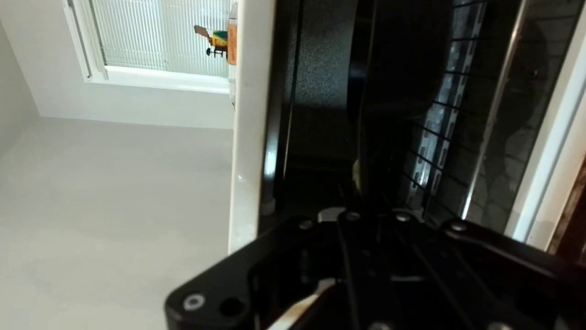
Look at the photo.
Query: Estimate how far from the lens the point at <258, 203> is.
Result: 0.18m
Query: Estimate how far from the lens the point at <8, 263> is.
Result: 1.53m
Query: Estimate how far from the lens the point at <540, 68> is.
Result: 0.20m
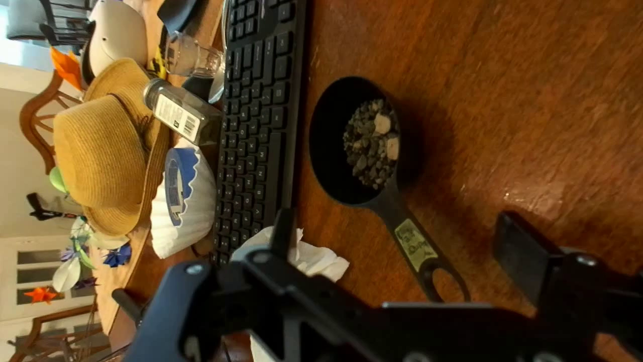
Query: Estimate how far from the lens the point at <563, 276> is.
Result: 0.10m
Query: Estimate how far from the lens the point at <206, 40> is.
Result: 0.53m
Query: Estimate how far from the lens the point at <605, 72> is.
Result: 0.18m
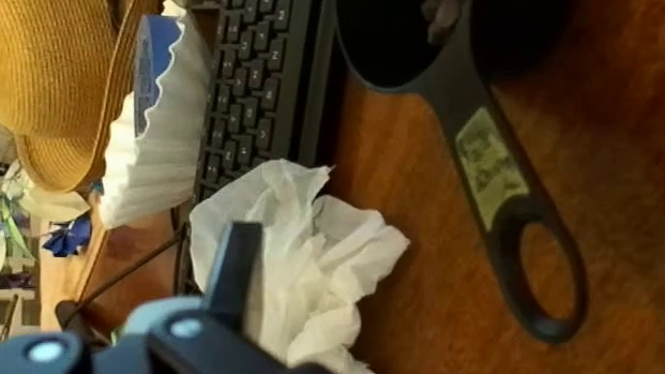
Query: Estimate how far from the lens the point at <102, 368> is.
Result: 0.11m
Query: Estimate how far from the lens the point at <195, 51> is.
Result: 0.47m
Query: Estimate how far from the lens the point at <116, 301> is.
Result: 0.70m
